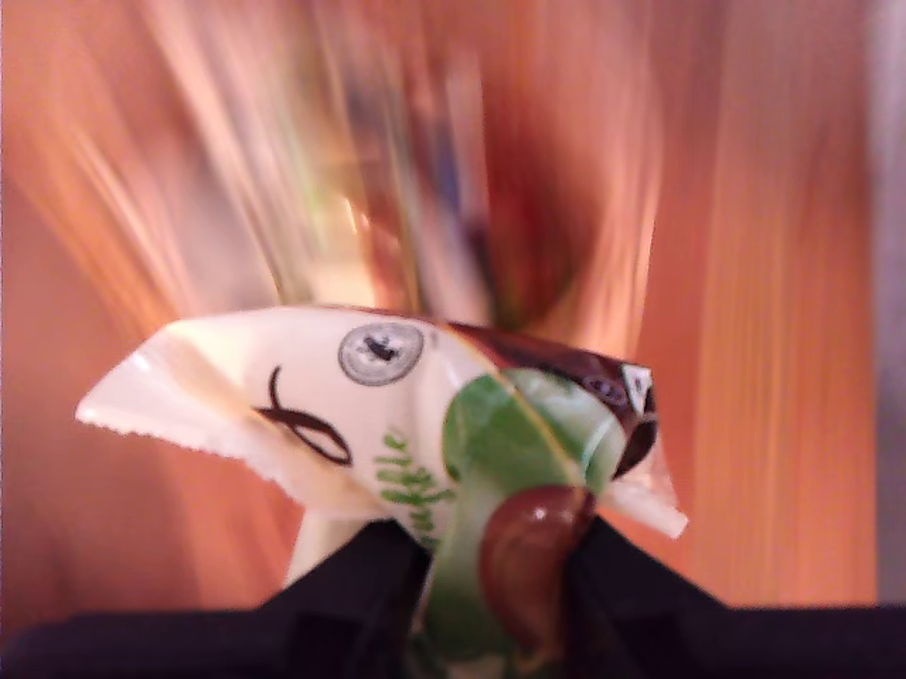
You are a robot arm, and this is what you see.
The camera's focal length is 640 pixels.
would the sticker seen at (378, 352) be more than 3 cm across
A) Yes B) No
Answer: B)
